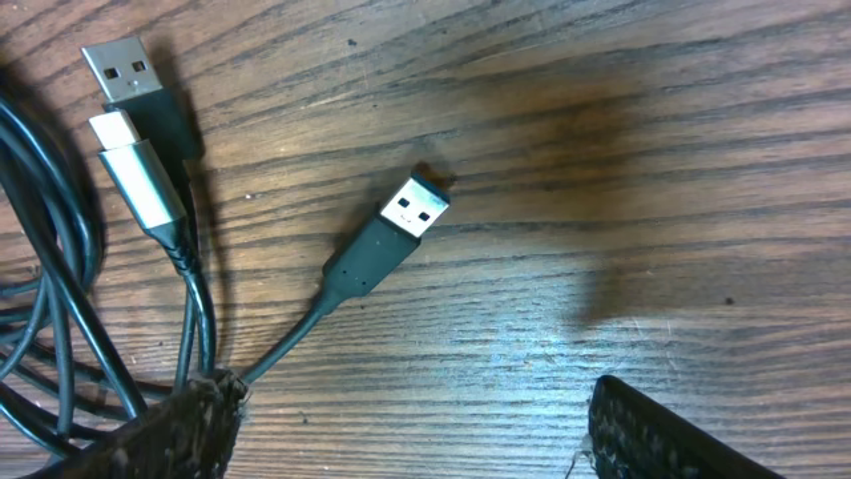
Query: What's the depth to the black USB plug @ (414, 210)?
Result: 10.3 centimeters
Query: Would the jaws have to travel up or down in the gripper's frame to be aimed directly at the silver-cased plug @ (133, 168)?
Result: up
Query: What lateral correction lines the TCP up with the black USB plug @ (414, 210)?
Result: left by 0.2 centimeters
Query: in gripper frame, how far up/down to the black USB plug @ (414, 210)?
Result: up by 3.4 centimeters
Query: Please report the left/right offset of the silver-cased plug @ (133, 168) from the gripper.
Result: left by 7.1 centimeters
